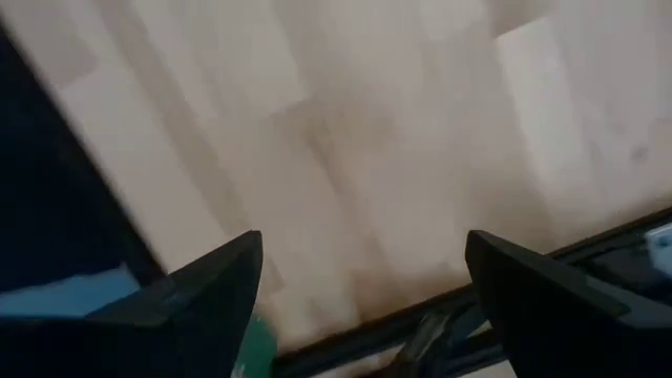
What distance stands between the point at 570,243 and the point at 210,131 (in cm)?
32.0

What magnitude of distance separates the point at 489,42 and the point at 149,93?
0.874 ft

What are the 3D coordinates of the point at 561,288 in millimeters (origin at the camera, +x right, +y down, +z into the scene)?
(48, 21, 71)

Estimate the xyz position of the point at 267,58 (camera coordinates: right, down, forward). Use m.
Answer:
(-0.052, -0.100, 0.260)

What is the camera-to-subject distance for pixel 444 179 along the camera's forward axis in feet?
0.922

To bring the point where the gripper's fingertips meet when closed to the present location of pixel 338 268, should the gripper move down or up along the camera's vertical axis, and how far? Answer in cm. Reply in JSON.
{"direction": "down", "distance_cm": 5.3}

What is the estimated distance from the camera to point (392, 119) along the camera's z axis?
0.270 meters

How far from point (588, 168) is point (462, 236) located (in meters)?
0.115

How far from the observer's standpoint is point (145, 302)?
6.2cm

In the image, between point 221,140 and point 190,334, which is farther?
point 221,140

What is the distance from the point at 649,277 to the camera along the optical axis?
0.241 m

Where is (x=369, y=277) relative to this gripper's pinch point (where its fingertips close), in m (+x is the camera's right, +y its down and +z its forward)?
(0.020, 0.062, 0.196)

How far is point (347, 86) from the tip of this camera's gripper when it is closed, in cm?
18.3

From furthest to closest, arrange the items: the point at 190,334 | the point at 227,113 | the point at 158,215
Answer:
1. the point at 158,215
2. the point at 227,113
3. the point at 190,334

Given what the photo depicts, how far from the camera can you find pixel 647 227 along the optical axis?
0.902 ft

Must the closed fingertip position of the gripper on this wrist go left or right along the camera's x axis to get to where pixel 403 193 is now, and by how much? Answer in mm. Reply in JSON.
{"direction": "right", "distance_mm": 47}

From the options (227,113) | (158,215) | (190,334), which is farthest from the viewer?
(158,215)

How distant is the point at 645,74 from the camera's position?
0.846 ft

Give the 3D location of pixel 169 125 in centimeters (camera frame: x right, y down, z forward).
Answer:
(-13.4, -5.1, 27.4)

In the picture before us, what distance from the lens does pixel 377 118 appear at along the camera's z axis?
27.0 cm

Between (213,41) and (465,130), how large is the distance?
208mm

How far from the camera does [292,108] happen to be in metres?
0.269

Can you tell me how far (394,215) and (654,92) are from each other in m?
0.222

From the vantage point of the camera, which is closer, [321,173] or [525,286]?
[525,286]

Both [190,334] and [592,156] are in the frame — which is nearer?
[190,334]

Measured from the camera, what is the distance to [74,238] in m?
0.301

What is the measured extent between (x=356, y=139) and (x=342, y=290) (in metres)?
0.137
